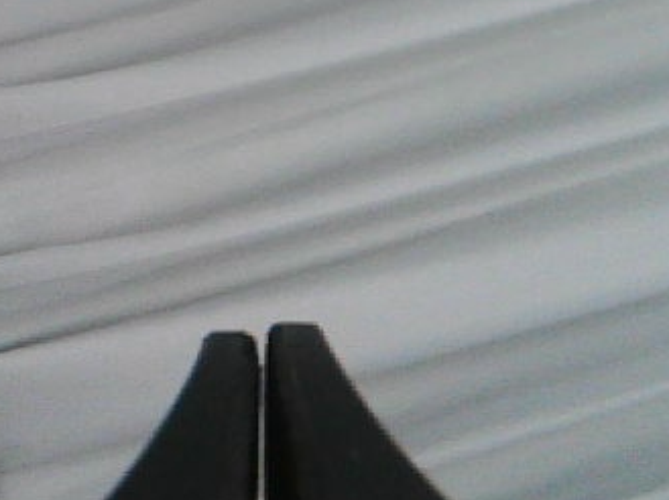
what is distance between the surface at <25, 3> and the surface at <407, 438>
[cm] 51.2
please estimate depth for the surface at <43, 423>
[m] 0.835
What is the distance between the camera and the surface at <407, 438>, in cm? 94.4
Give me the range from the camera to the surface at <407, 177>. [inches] 33.7
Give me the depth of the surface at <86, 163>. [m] 0.782
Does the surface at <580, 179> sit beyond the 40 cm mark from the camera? yes
